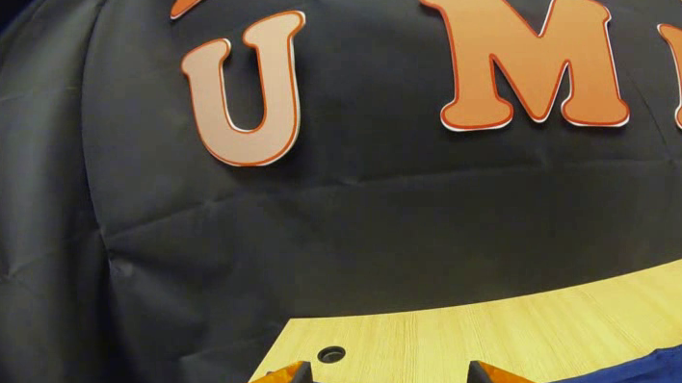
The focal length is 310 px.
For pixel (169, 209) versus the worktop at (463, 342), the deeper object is pixel (169, 209).
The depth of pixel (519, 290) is 263 mm.
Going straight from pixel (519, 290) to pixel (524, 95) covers 218 mm.
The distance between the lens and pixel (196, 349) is 345 mm.
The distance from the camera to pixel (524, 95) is 203 mm.
